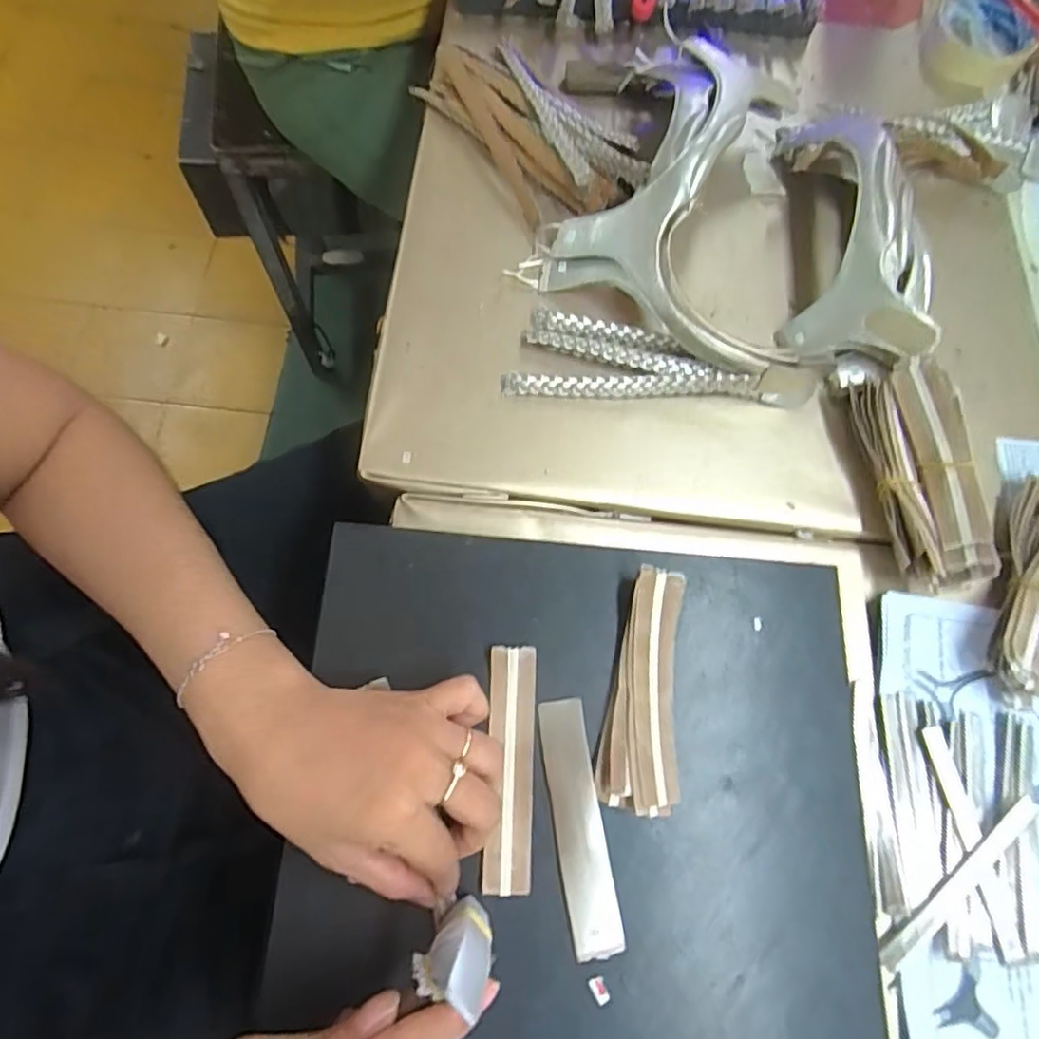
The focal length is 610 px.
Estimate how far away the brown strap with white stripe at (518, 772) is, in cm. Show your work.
Opposite edges: (512, 647), (506, 898)
Physical size ≈ 13.2 cm
Size in pixels = √((512 − 506)² + (898 − 647)²) = 251 px
Distance from the camera = focal length × physical size / size in pixels = 610 × 13.2 / 251 = 32.1 cm
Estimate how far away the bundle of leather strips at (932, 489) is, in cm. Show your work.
Opposite edges: (892, 370), (964, 588)
Physical size ≈ 14.6 cm
Size in pixels = √((964 − 892)² + (588 − 370)²) = 230 px
Distance from the camera = focal length × physical size / size in pixels = 610 × 14.6 / 230 = 38.7 cm
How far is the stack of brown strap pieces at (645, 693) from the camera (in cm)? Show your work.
Opposite edges: (643, 566), (638, 816)
Physical size ≈ 13.7 cm
Size in pixels = √((643 − 638)² + (816 − 566)²) = 250 px
Distance from the camera = focal length × physical size / size in pixels = 610 × 13.7 / 250 = 33.4 cm
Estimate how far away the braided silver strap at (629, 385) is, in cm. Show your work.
Opposite edges: (500, 384), (756, 384)
Physical size ≈ 17.3 cm
Size in pixels = 756 − 500 = 256 px
Distance from the camera = focal length × physical size / size in pixels = 610 × 17.3 / 256 = 41.2 cm
